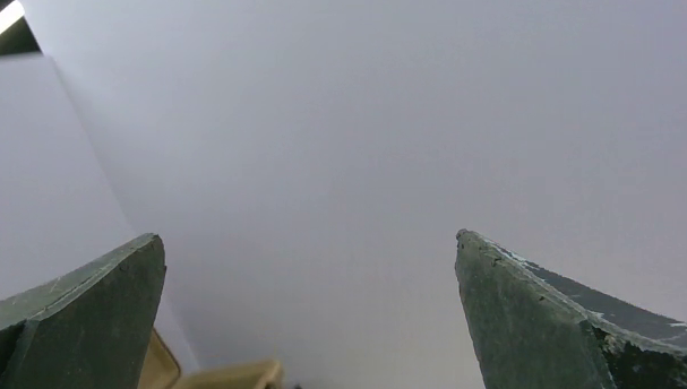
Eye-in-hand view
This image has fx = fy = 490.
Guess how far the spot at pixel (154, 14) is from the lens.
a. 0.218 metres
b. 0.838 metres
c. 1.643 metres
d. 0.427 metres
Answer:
b
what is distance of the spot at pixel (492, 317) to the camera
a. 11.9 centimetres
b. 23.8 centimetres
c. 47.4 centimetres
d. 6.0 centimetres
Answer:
a
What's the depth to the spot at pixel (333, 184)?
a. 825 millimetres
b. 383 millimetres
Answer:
a
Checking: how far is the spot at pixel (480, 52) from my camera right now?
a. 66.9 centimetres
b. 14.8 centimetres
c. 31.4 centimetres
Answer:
a
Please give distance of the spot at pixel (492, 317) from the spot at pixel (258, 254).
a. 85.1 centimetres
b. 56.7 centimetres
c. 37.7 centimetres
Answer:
a
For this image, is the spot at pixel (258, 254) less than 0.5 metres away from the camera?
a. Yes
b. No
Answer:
b
